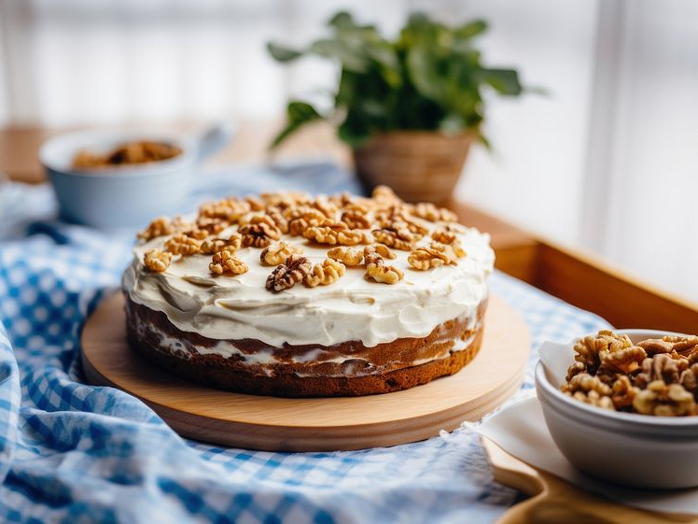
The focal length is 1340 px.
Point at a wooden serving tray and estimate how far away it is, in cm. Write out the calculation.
Pixel: (312, 413)
Opposite edges: (88, 379), (509, 394)
Size in pixels = √((509 − 88)² + (394 − 379)²) = 421 px
True size ≈ 25.9 cm
Depth = focal length × true size / size in pixels = 1340 × 25.9 / 421 = 82.4 cm
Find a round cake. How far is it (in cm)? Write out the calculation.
Pixel: (310, 293)
Opposite edges: (128, 296), (486, 290)
Size in pixels = √((486 − 128)² + (296 − 290)²) = 358 px
True size ≈ 22.5 cm
Depth = focal length × true size / size in pixels = 1340 × 22.5 / 358 = 84.2 cm
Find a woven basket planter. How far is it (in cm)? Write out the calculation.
Pixel: (413, 163)
Opposite edges: (355, 162), (463, 163)
Size in pixels = √((463 − 355)² + (163 − 162)²) = 108 px
True size ≈ 9.9 cm
Depth = focal length × true size / size in pixels = 1340 × 9.9 / 108 = 122.8 cm
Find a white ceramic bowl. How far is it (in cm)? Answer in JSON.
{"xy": [654, 434], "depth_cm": 69.2}
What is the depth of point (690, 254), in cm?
129.4
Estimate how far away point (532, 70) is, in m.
1.596
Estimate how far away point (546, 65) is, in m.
1.553
